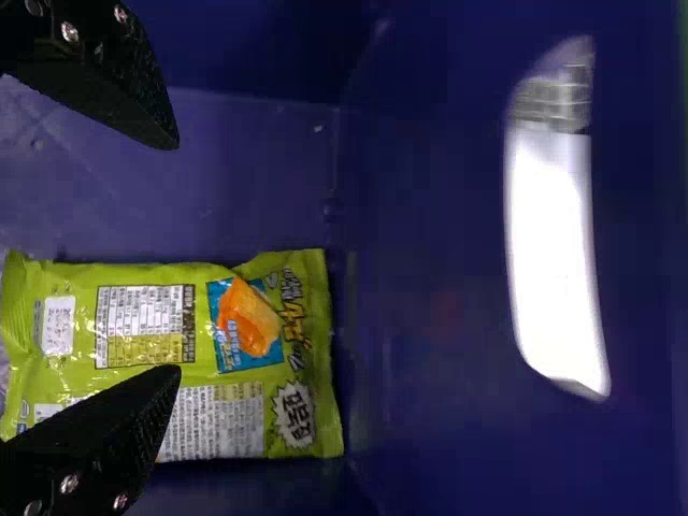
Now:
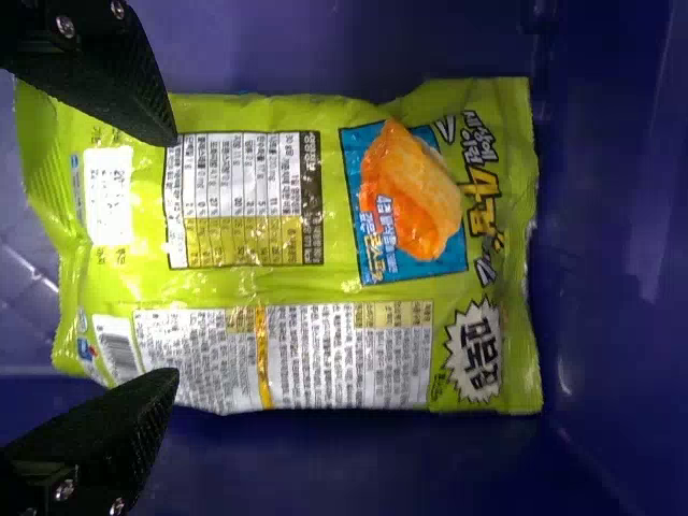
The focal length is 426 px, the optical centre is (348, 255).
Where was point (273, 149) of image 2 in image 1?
[166, 295]
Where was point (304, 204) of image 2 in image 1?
[184, 326]
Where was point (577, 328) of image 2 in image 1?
[351, 393]
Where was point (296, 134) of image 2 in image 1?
[180, 286]
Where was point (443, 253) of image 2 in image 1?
[268, 352]
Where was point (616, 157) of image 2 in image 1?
[355, 294]
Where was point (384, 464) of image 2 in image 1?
[231, 491]
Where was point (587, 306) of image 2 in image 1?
[353, 379]
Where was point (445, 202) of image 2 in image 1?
[268, 322]
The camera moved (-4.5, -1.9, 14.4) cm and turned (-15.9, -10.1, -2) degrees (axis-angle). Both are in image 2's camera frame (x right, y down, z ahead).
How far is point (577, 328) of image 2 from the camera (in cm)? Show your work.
In image 1: (351, 393)
Lens distortion: small
With the camera's turn undone = (351, 393) rotated by (15.9, 10.1, 2) degrees = (423, 272)
Shift in x = 423 - 577 = -154 px
Pixels from centre = 423 - 348 = 75 px
Depth = (focal length * move right - pixels from centre * move ahead) / shift = (426 * (-4.5) - 75 * 14.4) / (-154) = (-1917 - 1080) / (-154) = -2997 / (-154) = 19.5 cm
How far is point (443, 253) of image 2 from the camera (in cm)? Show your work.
In image 1: (268, 352)
Lens distortion: small
With the camera's turn undone = (268, 352) rotated by (15.9, 10.1, 2) degrees = (344, 230)
Shift in x = 344 - 443 = -99 px
Pixels from centre = 344 - 348 = -4 px
Depth = (focal length * move right - pixels from centre * move ahead) / shift = (426 * (-4.5) - (-4) * 14.4) / (-99) = (-1917 - (-57.6)) / (-99) = -1859.4 / (-99) = 18.8 cm
